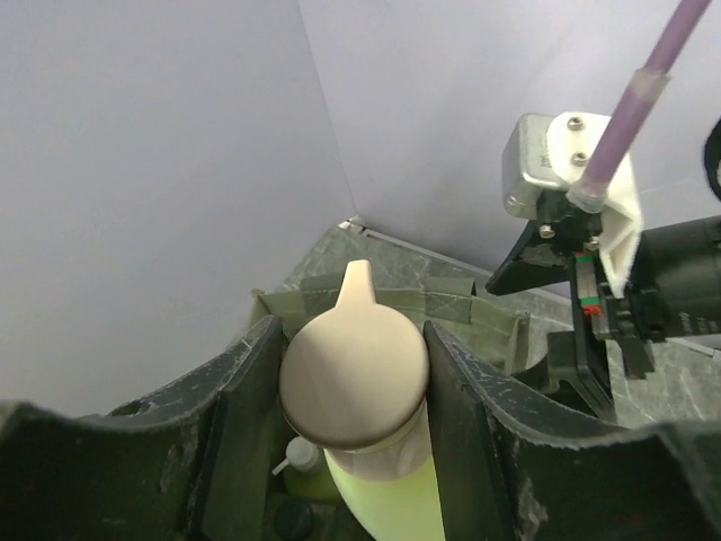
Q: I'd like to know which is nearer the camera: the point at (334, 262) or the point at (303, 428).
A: point at (303, 428)
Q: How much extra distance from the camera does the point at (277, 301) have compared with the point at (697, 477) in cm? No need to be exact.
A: 37
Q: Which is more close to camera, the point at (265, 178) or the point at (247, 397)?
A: point at (247, 397)
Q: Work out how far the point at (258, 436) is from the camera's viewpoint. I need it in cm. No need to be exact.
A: 10
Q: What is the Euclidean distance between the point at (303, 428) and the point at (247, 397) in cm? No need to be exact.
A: 3
